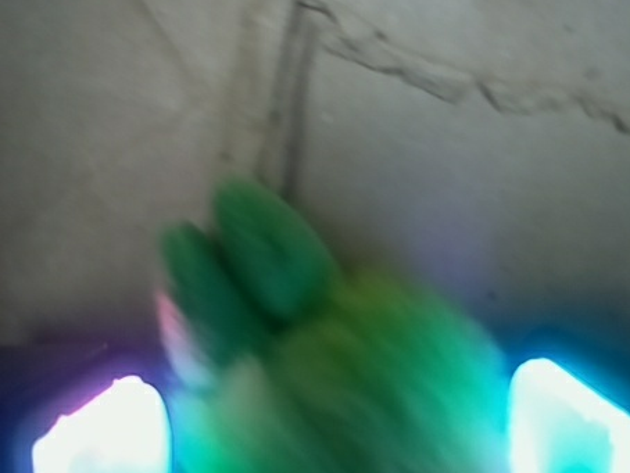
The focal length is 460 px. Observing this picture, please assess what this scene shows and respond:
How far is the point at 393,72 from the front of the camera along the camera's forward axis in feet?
0.236

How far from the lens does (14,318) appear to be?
3.02 inches

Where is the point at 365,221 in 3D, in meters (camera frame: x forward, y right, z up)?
(0.075, 0.008, 0.002)

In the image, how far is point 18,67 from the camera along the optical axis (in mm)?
72

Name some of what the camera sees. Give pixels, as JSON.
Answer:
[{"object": "green animal", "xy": [333, 414]}]

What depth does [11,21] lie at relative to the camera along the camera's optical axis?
0.231 feet

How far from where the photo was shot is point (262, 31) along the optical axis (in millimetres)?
73

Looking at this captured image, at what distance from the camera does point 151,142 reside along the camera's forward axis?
0.245 ft

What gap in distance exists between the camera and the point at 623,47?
0.072m

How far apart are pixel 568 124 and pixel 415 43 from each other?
0.028 metres

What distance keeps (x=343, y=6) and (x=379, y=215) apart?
34mm

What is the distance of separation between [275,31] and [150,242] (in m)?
0.041

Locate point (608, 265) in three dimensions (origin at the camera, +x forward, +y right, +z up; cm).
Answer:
(7.6, 5.0, -0.5)

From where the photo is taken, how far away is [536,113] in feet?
0.239
